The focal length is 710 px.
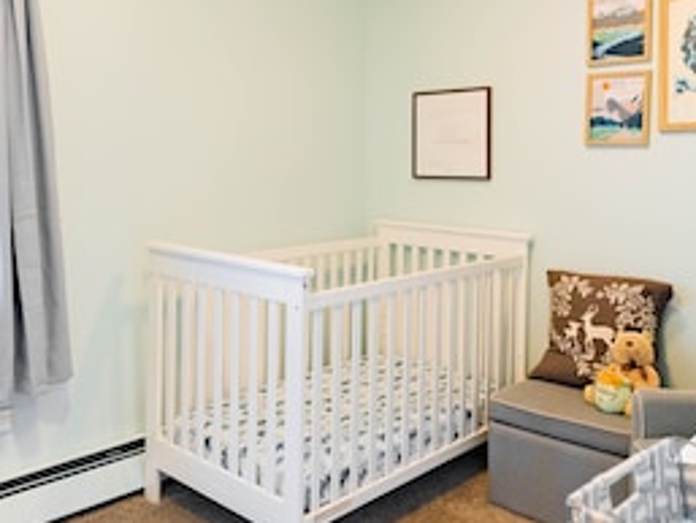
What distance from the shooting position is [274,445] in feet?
7.23

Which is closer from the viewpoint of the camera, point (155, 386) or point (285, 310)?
point (285, 310)

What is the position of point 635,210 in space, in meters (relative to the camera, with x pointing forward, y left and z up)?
(2.70, -1.05, 0.20)

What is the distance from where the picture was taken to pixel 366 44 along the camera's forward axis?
11.2ft

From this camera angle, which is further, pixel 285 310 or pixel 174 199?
pixel 174 199

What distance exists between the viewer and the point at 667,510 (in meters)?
0.77

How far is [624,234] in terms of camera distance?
2.74m

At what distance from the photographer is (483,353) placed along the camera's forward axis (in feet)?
9.36

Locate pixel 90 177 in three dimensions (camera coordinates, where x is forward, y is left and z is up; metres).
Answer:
(2.40, 0.90, 0.30)

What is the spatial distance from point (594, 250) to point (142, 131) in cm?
177

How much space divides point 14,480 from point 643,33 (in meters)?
2.65

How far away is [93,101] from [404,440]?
5.15ft

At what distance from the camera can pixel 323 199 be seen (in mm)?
3281

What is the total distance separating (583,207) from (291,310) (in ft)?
4.46

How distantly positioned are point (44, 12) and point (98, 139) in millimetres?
454

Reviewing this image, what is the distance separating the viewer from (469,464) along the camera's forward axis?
2.98 metres

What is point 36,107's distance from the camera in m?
2.12

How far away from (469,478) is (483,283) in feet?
2.46

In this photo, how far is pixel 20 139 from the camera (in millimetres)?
2058

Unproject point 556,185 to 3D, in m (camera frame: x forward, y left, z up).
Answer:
(2.88, -0.82, 0.32)

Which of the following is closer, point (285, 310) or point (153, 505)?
point (285, 310)
